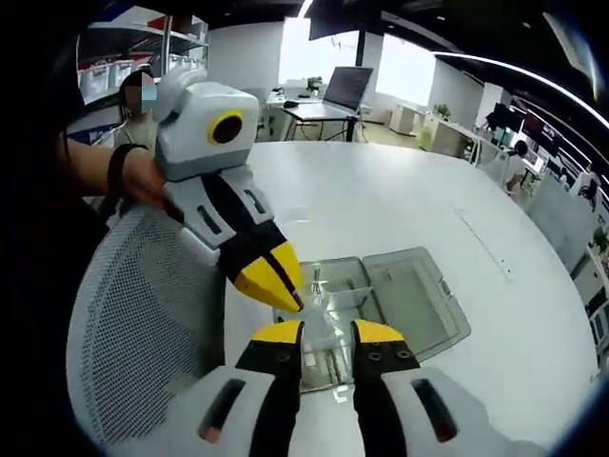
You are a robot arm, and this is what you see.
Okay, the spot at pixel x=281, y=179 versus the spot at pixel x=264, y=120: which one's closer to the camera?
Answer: The spot at pixel x=281, y=179
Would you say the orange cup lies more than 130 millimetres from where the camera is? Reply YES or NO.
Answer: Not in the image
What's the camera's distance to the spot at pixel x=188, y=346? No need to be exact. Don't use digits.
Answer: One hundred eighty-five millimetres
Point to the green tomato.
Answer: Can't see any green tomato
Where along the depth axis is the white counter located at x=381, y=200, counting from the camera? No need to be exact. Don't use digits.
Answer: Four hundred seventy-eight millimetres
